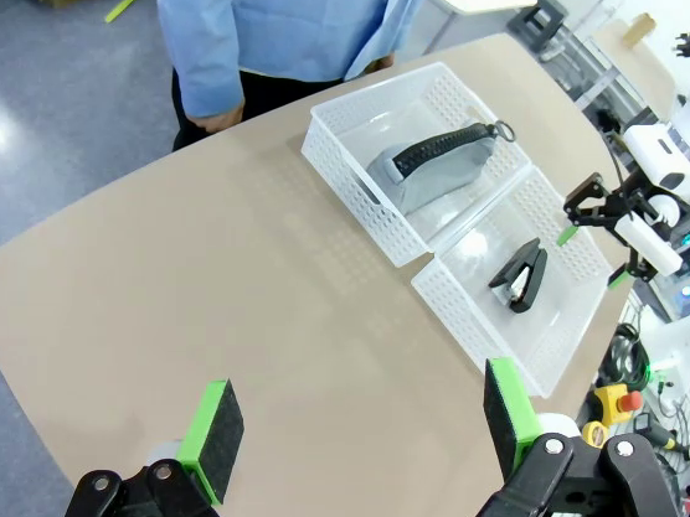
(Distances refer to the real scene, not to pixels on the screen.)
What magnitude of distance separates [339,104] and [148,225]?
27.0cm

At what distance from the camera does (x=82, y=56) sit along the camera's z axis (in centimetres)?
150.7

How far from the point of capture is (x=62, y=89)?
4.639 feet

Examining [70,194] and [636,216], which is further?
[70,194]

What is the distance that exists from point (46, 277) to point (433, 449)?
0.45 metres

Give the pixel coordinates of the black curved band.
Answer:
[443, 149]

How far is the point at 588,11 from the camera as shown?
296.2 cm

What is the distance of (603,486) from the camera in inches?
3.33

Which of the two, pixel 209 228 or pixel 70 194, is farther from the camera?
pixel 70 194

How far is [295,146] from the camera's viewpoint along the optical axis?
55.9 centimetres

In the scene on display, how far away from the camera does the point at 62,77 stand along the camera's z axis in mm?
1433

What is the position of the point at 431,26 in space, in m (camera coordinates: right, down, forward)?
(0.307, -0.808, 1.415)

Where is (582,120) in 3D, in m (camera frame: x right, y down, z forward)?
(0.584, -0.334, 0.964)

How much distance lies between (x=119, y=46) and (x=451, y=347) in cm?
182.1

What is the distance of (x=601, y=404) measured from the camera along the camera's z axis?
75.6 centimetres

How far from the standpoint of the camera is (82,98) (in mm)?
1435

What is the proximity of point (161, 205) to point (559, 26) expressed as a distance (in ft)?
11.96

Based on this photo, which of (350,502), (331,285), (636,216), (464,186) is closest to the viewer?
(636,216)
